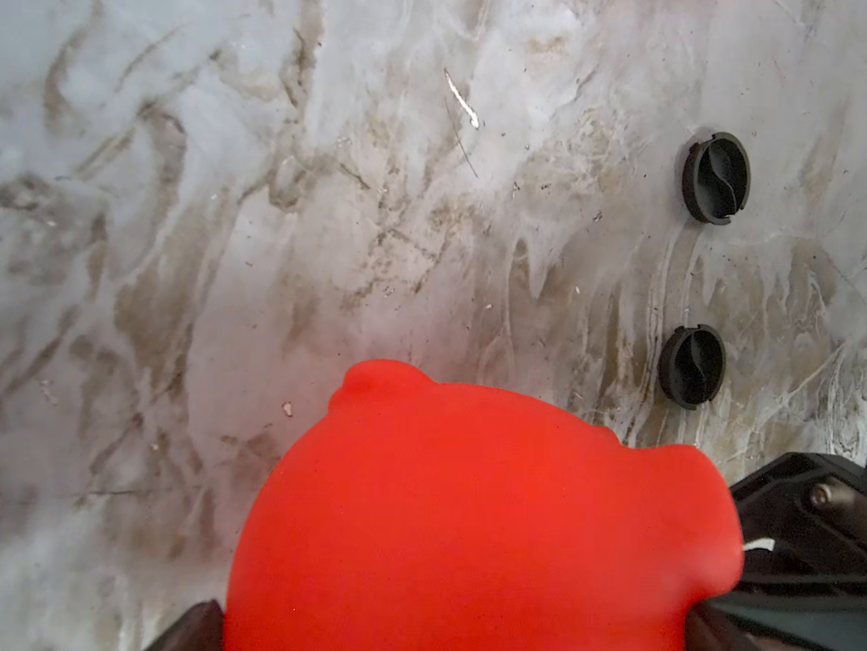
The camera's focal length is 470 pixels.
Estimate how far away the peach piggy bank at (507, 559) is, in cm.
8.4
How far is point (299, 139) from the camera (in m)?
0.137
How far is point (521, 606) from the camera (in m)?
0.075
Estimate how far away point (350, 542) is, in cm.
7.9
